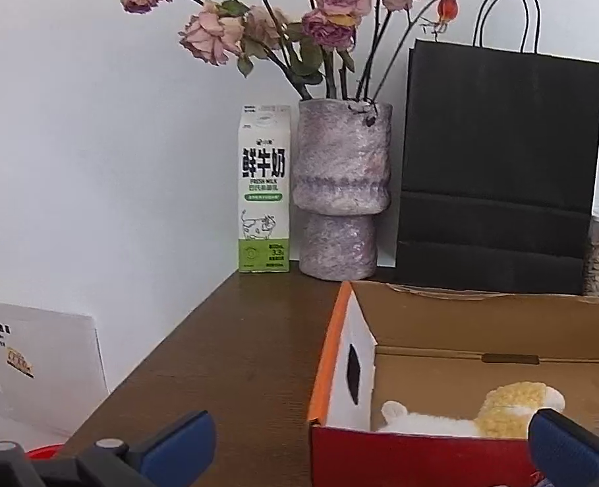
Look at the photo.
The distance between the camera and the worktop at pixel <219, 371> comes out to 17 in.
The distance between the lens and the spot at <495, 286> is 24 in.
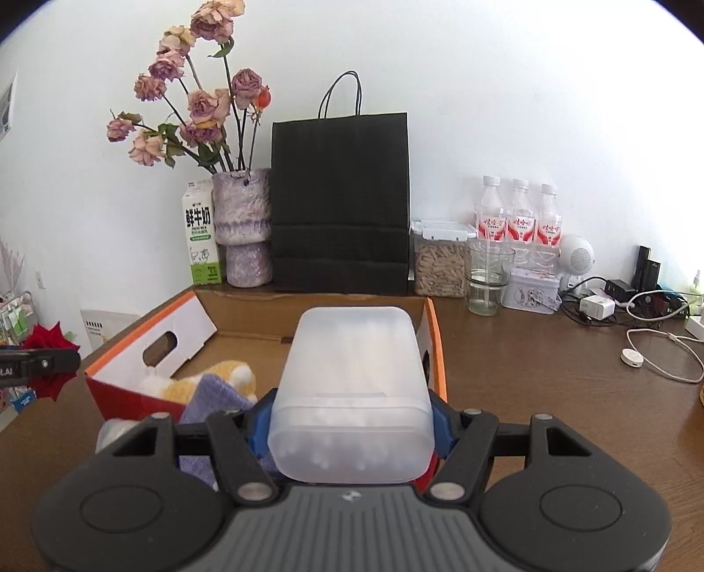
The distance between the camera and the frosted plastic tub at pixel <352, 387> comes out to 4 in.
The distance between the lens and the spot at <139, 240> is 31 in.
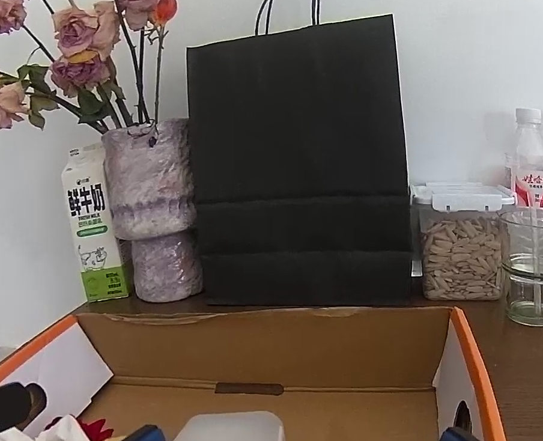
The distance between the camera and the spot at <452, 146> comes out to 21 in.
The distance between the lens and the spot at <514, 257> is 16 in.
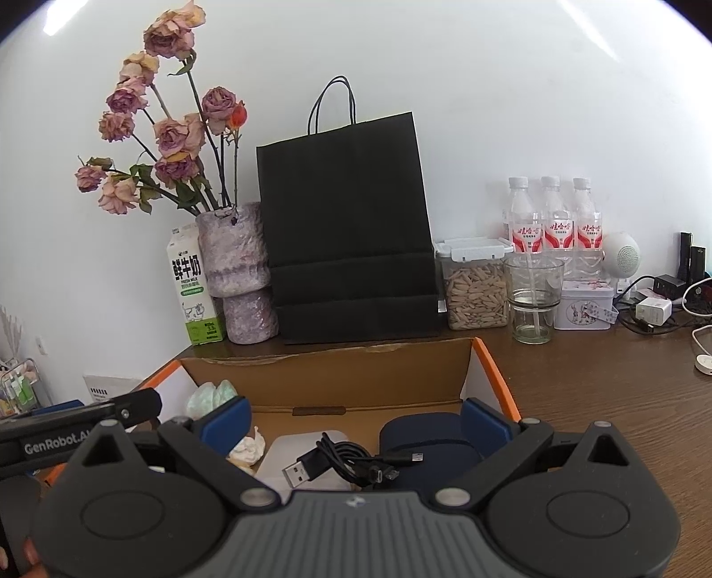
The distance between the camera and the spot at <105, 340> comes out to 32 in.
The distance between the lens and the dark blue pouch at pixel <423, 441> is 8 in.
